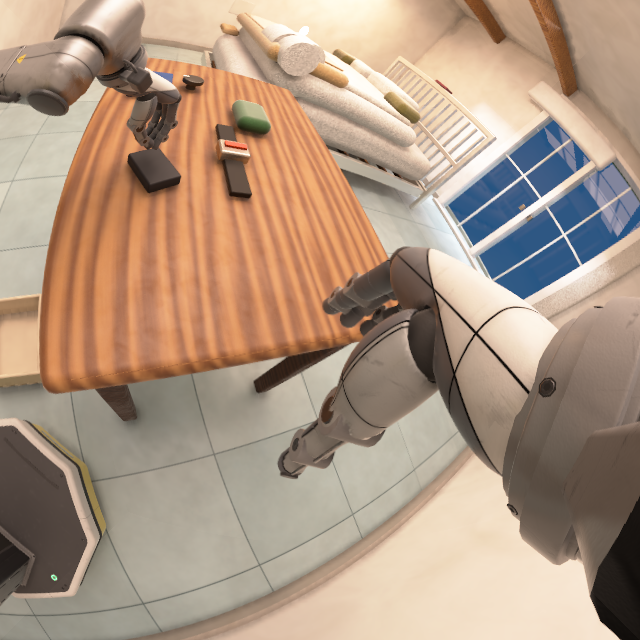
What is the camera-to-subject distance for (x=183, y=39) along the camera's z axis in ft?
7.05

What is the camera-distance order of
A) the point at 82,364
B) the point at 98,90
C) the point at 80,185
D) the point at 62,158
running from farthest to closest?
the point at 98,90 → the point at 62,158 → the point at 80,185 → the point at 82,364

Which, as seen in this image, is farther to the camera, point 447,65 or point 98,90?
point 447,65

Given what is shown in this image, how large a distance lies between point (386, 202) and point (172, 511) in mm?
2975

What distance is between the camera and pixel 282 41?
1.10 meters

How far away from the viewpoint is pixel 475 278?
0.08 m

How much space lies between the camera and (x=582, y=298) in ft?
7.63

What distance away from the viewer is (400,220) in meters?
2.69

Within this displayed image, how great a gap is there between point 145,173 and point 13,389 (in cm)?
98.5

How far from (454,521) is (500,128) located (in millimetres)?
4462

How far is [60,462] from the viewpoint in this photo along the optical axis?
1.512 ft

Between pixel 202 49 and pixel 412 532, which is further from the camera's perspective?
pixel 202 49

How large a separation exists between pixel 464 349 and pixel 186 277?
37.4cm

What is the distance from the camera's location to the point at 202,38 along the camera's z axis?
7.397ft

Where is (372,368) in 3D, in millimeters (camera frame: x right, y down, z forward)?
(17, 16, 90)

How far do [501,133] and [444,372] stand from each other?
4.52 m

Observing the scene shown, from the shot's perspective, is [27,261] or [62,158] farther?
[62,158]

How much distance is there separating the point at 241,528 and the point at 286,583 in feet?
1.09

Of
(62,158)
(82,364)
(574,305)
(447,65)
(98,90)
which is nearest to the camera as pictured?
(82,364)

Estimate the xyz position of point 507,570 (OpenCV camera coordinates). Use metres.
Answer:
(0.574, 0.767, 0.486)

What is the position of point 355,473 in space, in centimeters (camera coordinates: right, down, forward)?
(17.1, 73.8, 122.3)

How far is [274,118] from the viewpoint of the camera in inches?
27.91

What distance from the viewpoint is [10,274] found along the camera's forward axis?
0.68m
